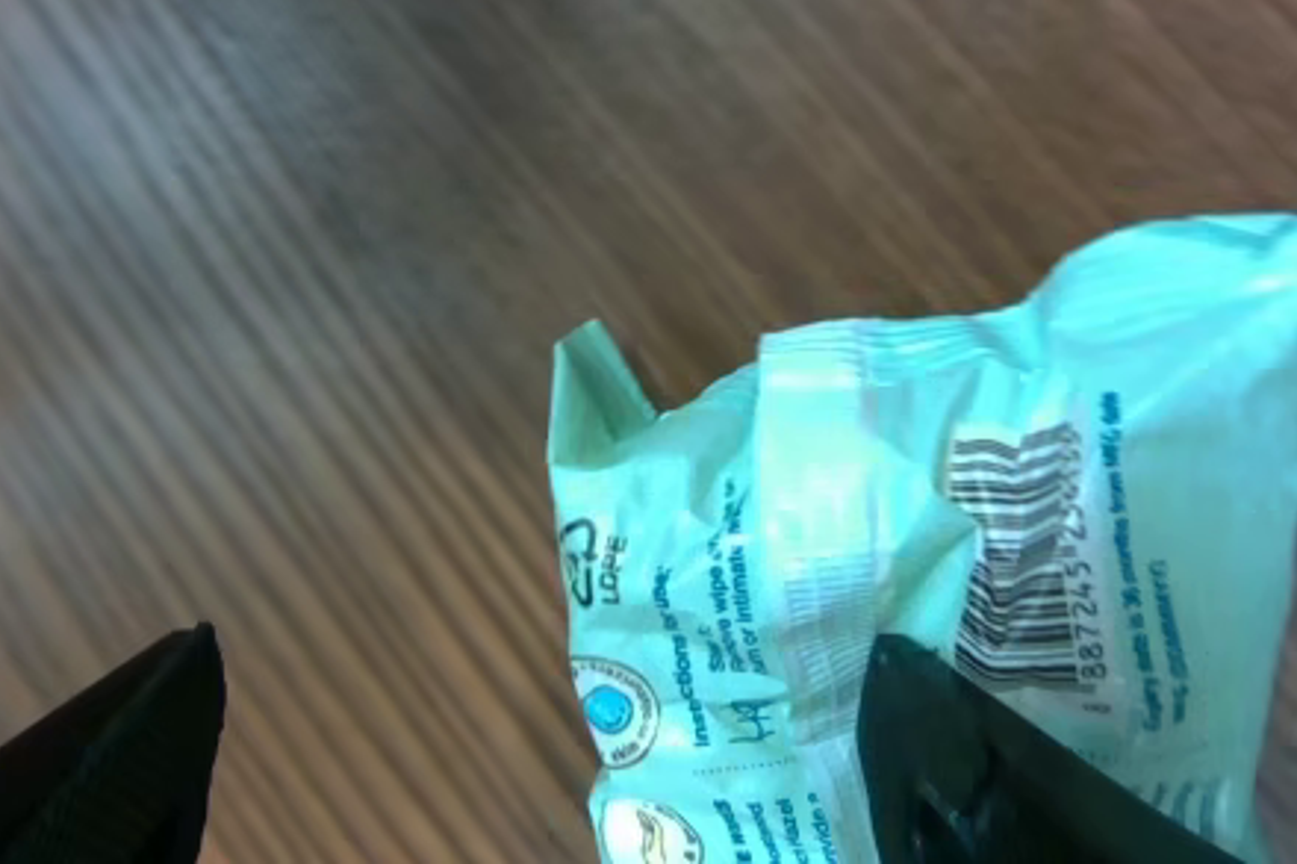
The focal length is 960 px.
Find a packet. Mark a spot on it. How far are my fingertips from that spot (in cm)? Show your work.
Where the fingertips would meet: at (537, 681), depth ≈ 9.5 cm
Packet: at (1003, 482), depth ≈ 8.9 cm
Forward = object depth - fingertip depth = 8.9 - 9.5 = -0.6 cm
Right of the fingertips ≈ 4.4 cm
Down from the fingertips ≈ -2.1 cm
Distance = sqrt(forward^2 + right^2 + down^2) = sqrt((-0.6)^2 + 4.4^2 + (-2.1)^2) = 4.9 cm
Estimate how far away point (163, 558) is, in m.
0.167
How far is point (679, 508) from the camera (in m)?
0.099
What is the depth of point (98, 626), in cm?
17.7
